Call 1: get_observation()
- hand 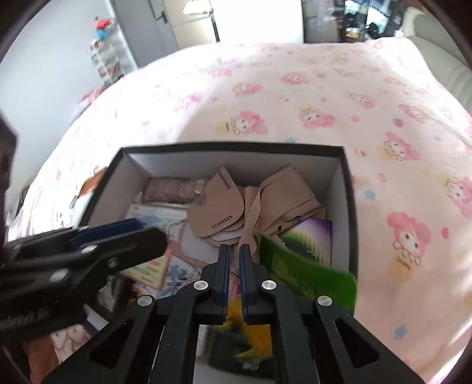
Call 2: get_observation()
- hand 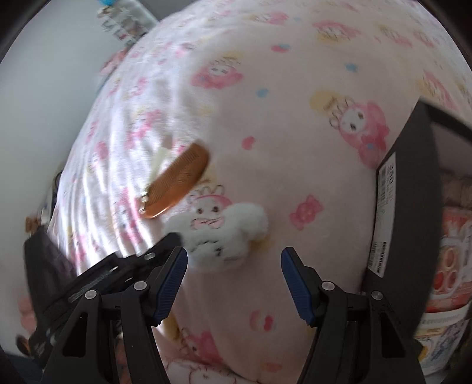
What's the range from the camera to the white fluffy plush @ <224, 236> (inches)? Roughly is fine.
approximately 6 inches

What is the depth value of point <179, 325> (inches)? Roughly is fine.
approximately 7 inches

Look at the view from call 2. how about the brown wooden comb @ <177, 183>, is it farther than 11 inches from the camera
no

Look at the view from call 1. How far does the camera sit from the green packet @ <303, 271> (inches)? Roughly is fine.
approximately 4 inches

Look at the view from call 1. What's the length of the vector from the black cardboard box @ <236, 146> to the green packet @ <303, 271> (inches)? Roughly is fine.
approximately 5 inches

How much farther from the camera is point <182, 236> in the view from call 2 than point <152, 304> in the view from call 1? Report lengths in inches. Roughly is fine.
4 inches

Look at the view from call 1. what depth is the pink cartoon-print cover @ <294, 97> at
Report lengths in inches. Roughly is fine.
approximately 15 inches

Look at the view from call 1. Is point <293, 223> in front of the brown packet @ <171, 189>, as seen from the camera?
yes

